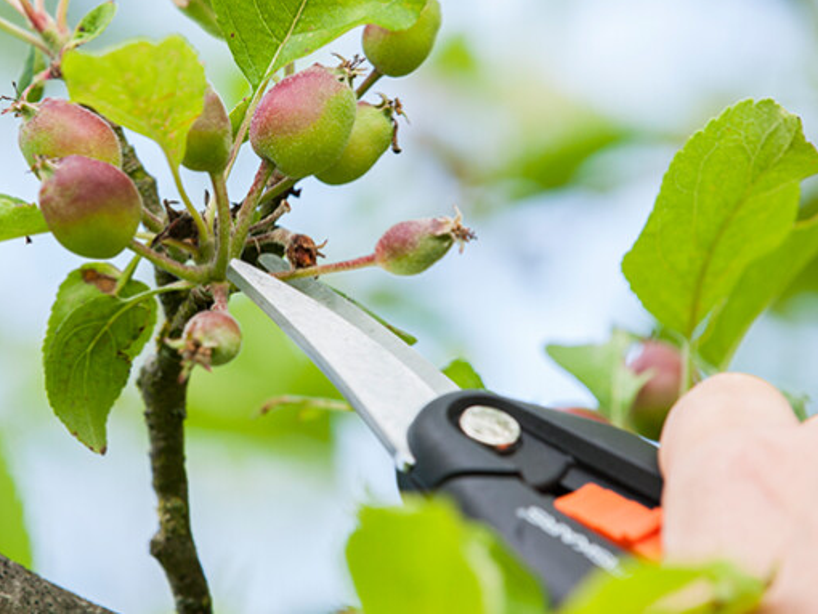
Q: When you look at this photo, can you tell me which of the two, the green leaf seen at (720, 210) or the black handle, is positioned farther away from the camera that took it?
A: The green leaf
Q: Verify: width of the black handle > 1 cm?
A: Yes
Q: How wide is the green leaf seen at (720, 210), for grasping purposes? (in cm) Roughly is fine.
A: Around 3 cm
Q: Determine whether the metal blade is narrower than 3.6 cm.
A: Yes
Q: Jaw opening for the unripe apple seen at (303, 122)? (in cm) Roughly is fine.
A: Around 2 cm
Q: Compute the real length of the metal blade. (in cm) Roughly is fine.
A: Around 5 cm
